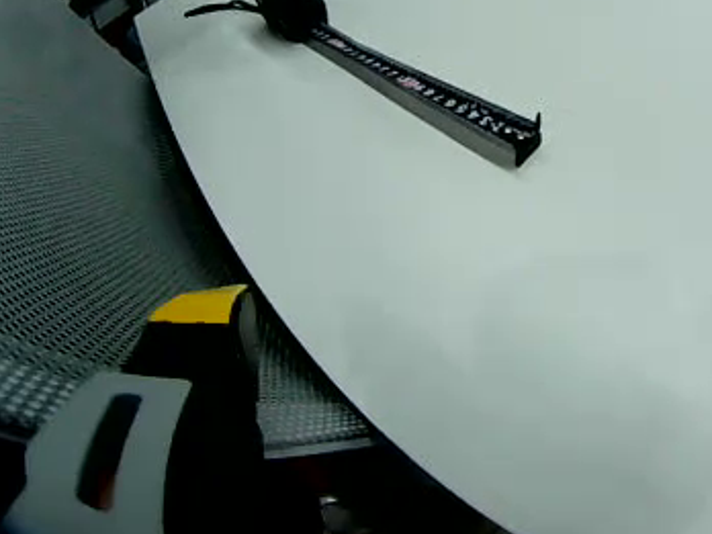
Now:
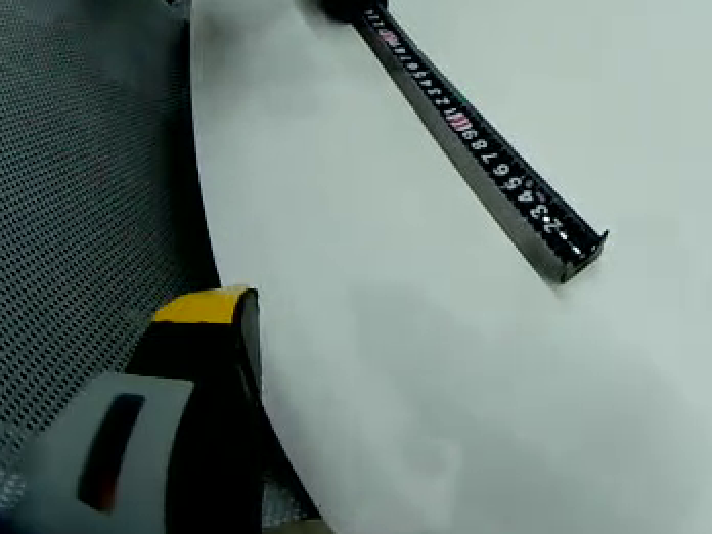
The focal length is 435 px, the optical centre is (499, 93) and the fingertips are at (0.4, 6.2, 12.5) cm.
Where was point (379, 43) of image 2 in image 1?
[330, 50]
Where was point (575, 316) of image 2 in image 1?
[535, 188]
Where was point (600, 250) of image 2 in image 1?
[541, 135]
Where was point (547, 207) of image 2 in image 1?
[491, 117]
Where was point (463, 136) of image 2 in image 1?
[414, 90]
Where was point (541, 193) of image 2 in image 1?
[484, 109]
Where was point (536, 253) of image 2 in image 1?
[492, 155]
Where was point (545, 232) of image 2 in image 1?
[494, 132]
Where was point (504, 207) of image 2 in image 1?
[460, 127]
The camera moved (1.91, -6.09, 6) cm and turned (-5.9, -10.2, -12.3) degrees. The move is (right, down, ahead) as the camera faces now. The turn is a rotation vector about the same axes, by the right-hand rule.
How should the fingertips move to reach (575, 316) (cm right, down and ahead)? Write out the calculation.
Same point in image 1: (535, 188)
Lens distortion: too large to triangulate
Depth ≈ 17.1 cm
Right of the camera ≈ 3.3 cm
Down from the camera ≈ 9.8 cm
From the fingertips = (right, down, depth) − fingertips = (3.3, 9.8, 17.1) − (0.4, 6.2, 12.5) = (2.9, 3.6, 4.6) cm
If I closed now, would that point be between the fingertips? no
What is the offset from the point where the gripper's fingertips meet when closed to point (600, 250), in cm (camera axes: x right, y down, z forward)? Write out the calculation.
Same point in image 1: (541, 135)
Lens distortion: small
Without the rotation = (541, 135) rotated by (5.9, 10.2, 12.3) degrees = (615, 108)
Shift in y = 108 − 250 = -142 px
Pixels from centre = 108 − 93 = 15 px
Depth = (focal length × move down − pixels from centre × move ahead) ÷ shift = (435 × (-6.09) − 15 × 6) ÷ (-142) = (-2649.15 − 90) ÷ (-142) = -2739.15 ÷ (-142) = 19.3 cm
Right of the camera ≈ 4.8 cm
Down from the camera ≈ 7.4 cm
From the fingertips = (right, down, depth) − fingertips = (4.8, 7.4, 19.3) − (0.4, 6.2, 12.5) = (4.4, 1.2, 6.8) cm
If I closed now, would that point be between the fingertips? no
